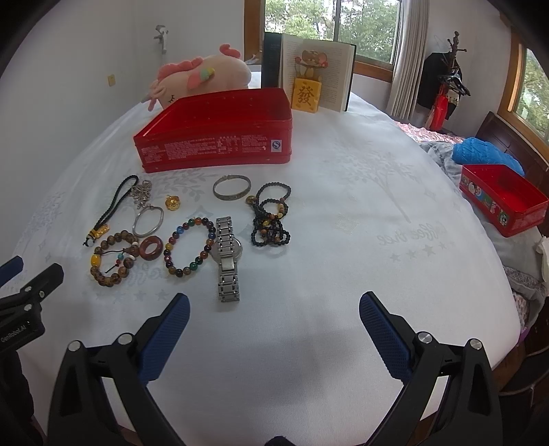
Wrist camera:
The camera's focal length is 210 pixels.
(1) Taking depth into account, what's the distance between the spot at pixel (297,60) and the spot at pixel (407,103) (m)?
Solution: Approximately 1.995 m.
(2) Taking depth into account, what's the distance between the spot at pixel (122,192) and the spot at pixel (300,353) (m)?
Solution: Approximately 0.329 m.
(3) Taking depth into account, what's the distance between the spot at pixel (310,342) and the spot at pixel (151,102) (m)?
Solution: Approximately 0.652 m.
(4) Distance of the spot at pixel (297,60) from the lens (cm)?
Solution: Close to 39.5 cm.
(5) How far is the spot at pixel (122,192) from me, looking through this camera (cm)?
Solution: About 26.8 cm.
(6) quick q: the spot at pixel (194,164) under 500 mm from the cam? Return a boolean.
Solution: True
